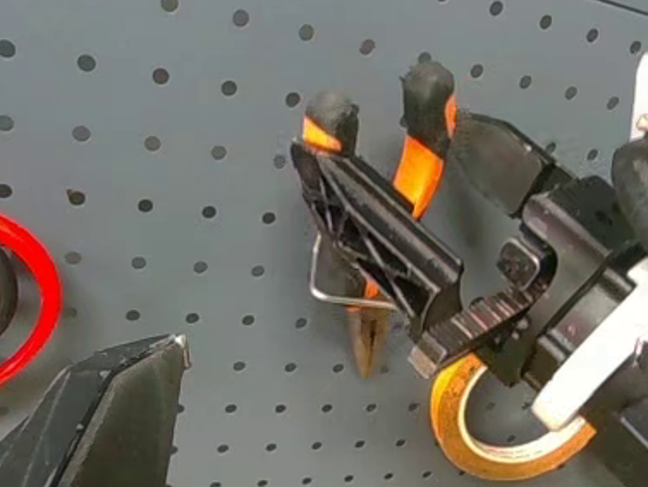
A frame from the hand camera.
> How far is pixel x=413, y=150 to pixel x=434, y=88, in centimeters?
3.5
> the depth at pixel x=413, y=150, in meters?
0.255
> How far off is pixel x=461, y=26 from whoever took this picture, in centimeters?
28.0
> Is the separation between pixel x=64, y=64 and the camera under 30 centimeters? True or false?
True
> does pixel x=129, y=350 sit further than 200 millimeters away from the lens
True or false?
False
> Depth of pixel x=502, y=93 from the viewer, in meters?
0.298
